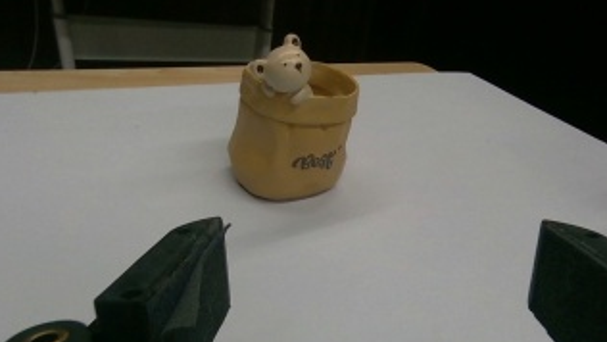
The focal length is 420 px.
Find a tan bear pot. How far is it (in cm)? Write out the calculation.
Position in the image: (289, 139)
Edges: (237, 120), (345, 140)
Apparent size = √((345 - 237)² + (140 - 120)²) = 110 px
Physical size ≈ 7.3 cm
Distance from the camera = focal length · physical size / apparent size = 420 · 7.3 / 110 = 27.9 cm
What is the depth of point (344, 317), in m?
0.223
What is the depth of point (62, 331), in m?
0.062
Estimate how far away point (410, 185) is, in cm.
35.2
